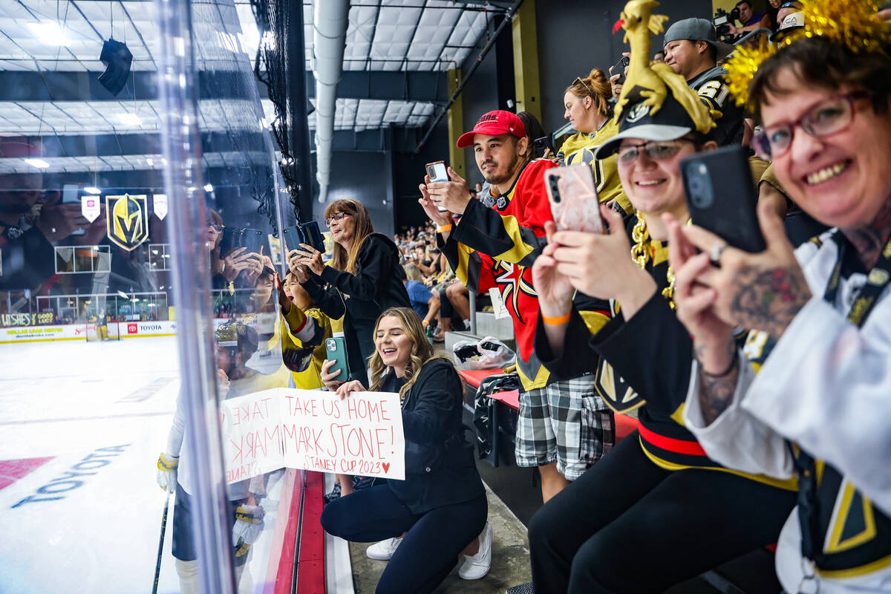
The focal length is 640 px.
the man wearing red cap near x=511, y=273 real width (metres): 0.42
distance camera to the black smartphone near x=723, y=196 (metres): 0.84
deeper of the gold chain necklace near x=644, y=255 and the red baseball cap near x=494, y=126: red baseball cap
